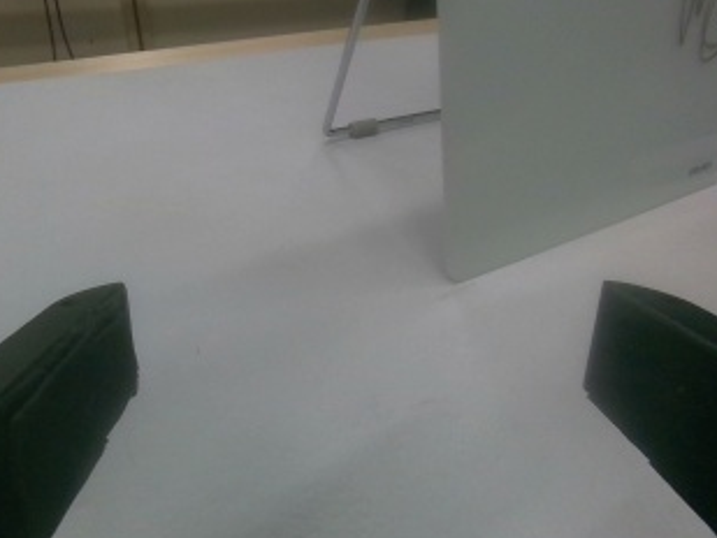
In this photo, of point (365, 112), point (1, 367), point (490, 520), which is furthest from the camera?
point (365, 112)

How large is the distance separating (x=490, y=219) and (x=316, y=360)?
0.103 metres

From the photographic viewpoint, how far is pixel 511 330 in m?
0.216

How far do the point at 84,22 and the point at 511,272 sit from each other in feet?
4.641

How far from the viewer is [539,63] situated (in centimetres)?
22.2

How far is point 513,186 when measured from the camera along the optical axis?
236 millimetres

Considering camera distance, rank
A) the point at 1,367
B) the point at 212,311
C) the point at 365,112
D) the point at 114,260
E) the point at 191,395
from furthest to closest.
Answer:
the point at 365,112
the point at 114,260
the point at 212,311
the point at 191,395
the point at 1,367

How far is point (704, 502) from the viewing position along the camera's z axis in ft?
0.236

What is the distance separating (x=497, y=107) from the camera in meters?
0.216

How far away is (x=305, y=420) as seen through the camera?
0.564 feet

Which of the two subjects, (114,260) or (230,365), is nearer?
(230,365)

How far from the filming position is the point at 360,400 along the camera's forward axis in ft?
0.595

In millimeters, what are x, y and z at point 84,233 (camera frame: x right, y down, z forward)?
(-138, -18, 242)

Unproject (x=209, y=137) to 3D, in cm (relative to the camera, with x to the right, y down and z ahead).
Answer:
(-10.0, -8.8, 33.1)

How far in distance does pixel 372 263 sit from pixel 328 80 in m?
0.244

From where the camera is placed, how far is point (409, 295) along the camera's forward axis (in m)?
0.226

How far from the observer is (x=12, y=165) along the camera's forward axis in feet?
0.933

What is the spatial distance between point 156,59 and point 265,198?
12.75 inches

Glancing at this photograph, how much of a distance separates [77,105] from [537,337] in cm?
34.6

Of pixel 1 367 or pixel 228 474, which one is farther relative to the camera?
pixel 228 474

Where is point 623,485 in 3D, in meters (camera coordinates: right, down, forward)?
(0.084, 0.069, 0.168)

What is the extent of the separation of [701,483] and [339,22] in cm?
183.5
